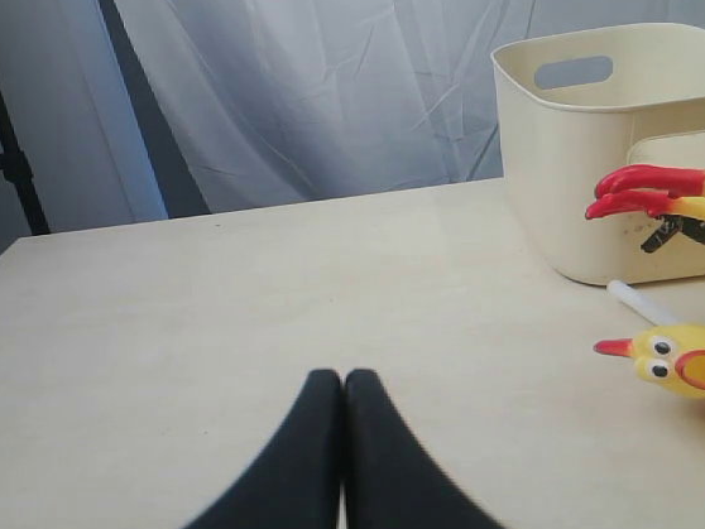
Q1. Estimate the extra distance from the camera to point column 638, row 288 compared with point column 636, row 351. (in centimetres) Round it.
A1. 14

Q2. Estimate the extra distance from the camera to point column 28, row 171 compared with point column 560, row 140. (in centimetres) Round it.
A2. 37

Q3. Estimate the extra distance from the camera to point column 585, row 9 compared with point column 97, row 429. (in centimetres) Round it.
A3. 32

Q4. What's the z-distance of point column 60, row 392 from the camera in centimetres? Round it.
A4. 46

